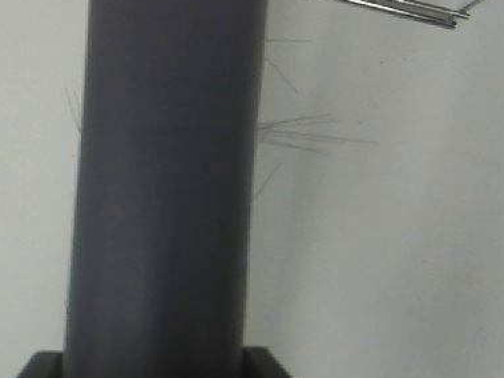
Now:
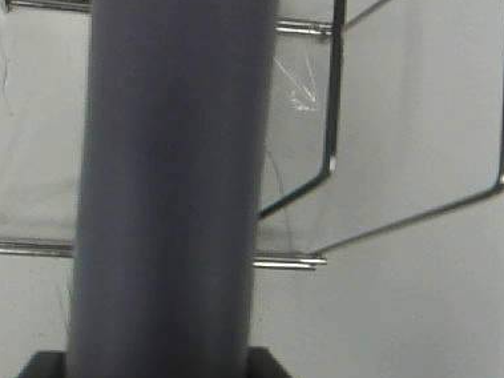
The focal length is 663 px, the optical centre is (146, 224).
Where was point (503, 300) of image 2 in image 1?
out of view
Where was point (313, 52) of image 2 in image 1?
out of view
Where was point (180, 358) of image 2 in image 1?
moved
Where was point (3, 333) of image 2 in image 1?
hidden
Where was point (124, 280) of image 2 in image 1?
moved
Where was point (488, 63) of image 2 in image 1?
out of view
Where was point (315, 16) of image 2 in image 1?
out of view
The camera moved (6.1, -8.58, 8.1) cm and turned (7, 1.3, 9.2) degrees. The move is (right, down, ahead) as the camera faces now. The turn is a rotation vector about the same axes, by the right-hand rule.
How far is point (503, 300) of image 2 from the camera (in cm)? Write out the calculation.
Match in image 1: out of view, so can't triangulate
Estimated depth ≈ 25.3 cm
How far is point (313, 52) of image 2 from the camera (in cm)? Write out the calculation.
Match in image 1: out of view, so can't triangulate
Estimated depth ≈ 25.6 cm
